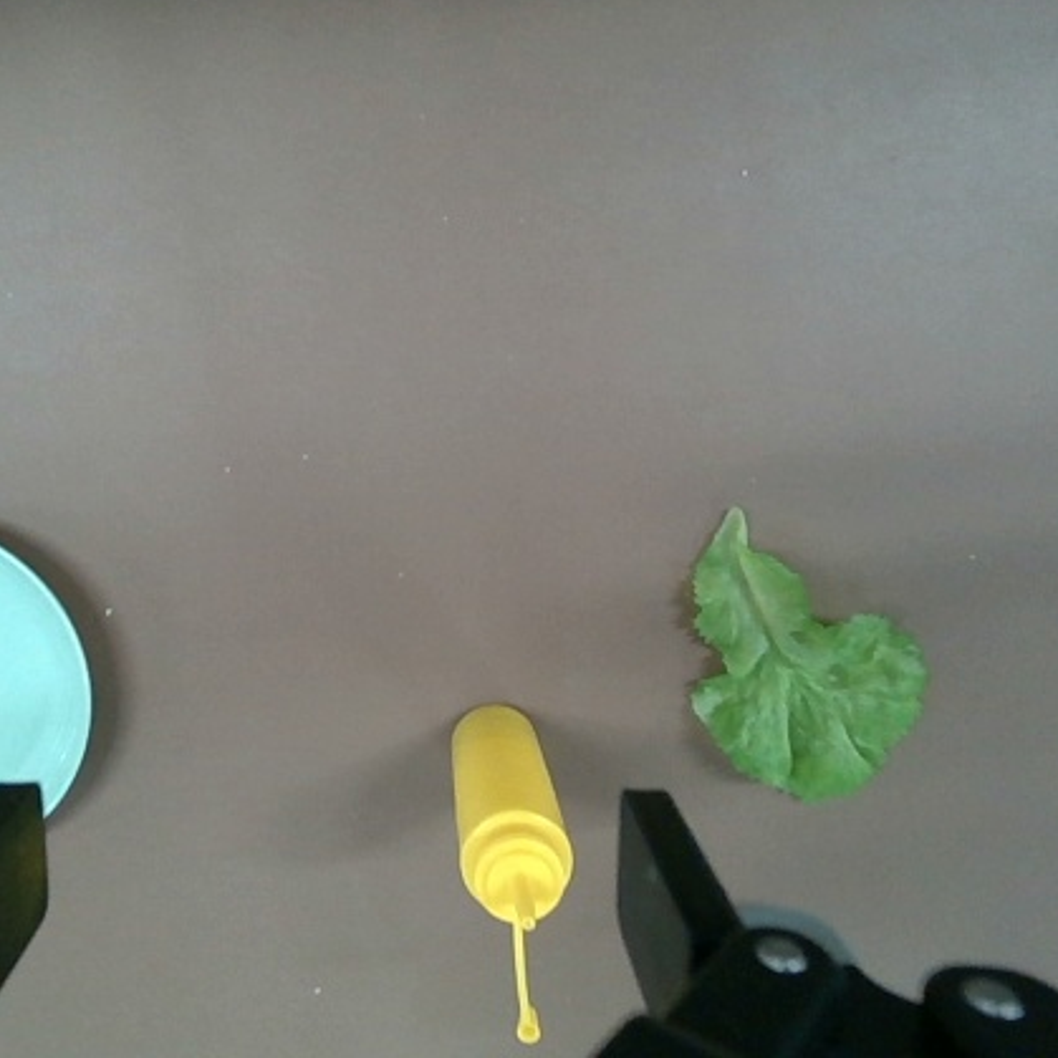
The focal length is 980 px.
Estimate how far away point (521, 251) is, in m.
0.517
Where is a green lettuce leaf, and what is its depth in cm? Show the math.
Location: (811, 703)
Edge pixels: (698, 608), (886, 748)
Size in pixels = √((886 − 698)² + (748 − 608)²) = 234 px
Actual size ≈ 13.5 cm
Distance from the camera = focal length × actual size / size in pixels = 980 × 13.5 / 234 = 56.5 cm
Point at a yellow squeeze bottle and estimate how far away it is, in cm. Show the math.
Location: (508, 816)
Edge pixels: (468, 886), (572, 854)
Size in pixels = √((572 − 468)² + (886 − 854)²) = 109 px
Actual size ≈ 4.6 cm
Distance from the camera = focal length × actual size / size in pixels = 980 × 4.6 / 109 = 41.4 cm
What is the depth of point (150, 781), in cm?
55.7
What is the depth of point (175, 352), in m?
0.527
